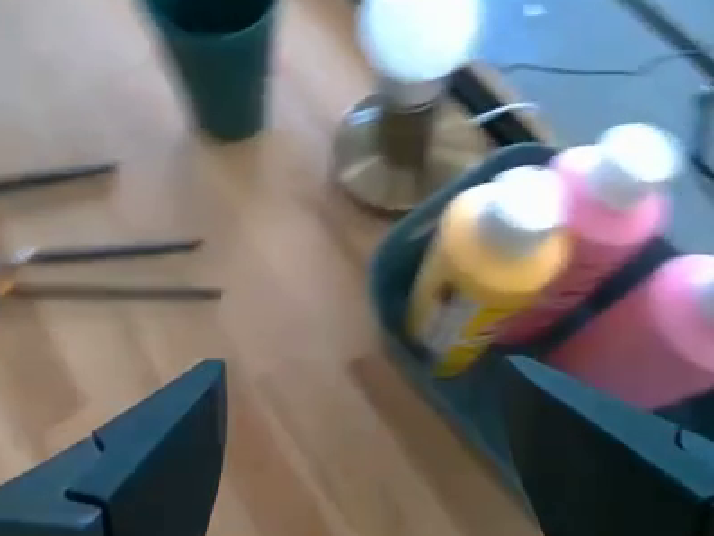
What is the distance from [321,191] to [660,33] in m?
1.655

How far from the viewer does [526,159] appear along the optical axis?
32.8 cm

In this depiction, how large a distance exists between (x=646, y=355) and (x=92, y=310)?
0.299 m

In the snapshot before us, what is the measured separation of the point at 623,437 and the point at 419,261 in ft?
0.814

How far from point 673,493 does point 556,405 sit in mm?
23

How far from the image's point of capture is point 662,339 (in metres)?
0.229

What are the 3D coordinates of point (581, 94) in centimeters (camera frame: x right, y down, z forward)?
(58.0, -45.1, 155.8)

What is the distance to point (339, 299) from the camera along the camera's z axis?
14.41 inches

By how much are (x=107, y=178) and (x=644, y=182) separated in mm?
323

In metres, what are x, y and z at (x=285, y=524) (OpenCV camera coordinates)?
(-0.039, 0.138, 0.309)

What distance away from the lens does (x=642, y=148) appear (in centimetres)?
22.4

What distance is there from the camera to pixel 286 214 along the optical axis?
388 millimetres

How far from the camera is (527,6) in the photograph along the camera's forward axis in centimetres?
167.9

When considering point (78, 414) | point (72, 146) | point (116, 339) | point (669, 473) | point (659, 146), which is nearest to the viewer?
point (669, 473)

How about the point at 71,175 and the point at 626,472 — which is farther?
the point at 71,175

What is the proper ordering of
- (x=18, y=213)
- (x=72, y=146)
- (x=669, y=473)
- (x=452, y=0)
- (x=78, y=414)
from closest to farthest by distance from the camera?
(x=669, y=473) → (x=452, y=0) → (x=78, y=414) → (x=18, y=213) → (x=72, y=146)

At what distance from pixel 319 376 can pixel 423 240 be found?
10.3 centimetres

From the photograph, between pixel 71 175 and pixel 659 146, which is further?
pixel 71 175

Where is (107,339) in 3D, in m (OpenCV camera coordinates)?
(-0.151, 0.043, 0.341)

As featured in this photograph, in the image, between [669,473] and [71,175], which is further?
[71,175]

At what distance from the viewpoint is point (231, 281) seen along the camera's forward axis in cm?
36.4

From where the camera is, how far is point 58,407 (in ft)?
1.055

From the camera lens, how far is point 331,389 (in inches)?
13.47
